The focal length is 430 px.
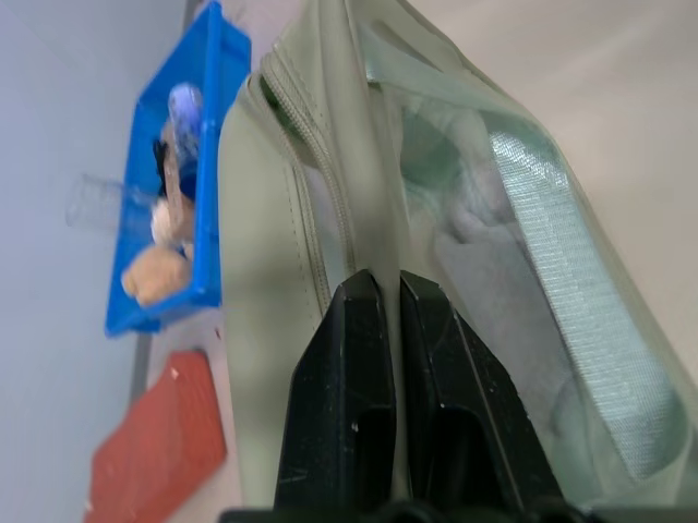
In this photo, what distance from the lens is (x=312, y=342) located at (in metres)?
0.072

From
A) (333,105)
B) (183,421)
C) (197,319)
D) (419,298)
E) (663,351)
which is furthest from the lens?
(197,319)

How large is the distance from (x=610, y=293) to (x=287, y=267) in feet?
0.476

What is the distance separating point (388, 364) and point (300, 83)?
89 mm

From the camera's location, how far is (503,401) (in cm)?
6.3

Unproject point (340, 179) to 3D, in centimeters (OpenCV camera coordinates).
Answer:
(-0.2, -2.0, 10.2)

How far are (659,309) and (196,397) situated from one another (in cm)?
38.1

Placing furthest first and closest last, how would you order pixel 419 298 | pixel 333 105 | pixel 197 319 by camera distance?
pixel 197 319 > pixel 333 105 > pixel 419 298

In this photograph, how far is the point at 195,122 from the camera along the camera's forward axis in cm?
51.3

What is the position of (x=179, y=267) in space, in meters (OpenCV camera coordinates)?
(-0.187, 0.003, 0.473)

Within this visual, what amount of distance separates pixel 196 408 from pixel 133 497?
126 millimetres

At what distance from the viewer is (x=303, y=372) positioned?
6.7 centimetres

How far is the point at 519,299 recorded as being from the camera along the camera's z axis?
0.199m

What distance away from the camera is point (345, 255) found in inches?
3.89

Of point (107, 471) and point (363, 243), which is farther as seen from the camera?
point (107, 471)

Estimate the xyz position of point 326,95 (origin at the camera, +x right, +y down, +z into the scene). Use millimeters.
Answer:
(-6, -45, 113)

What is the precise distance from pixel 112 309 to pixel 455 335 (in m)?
0.570

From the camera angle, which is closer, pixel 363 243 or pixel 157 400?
pixel 363 243

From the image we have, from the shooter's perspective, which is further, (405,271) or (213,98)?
(213,98)

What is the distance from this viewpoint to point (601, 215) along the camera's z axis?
20.5cm

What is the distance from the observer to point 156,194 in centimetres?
56.0

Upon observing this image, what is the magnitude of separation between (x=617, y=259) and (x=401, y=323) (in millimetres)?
159

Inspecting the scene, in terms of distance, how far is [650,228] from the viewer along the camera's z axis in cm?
19.2
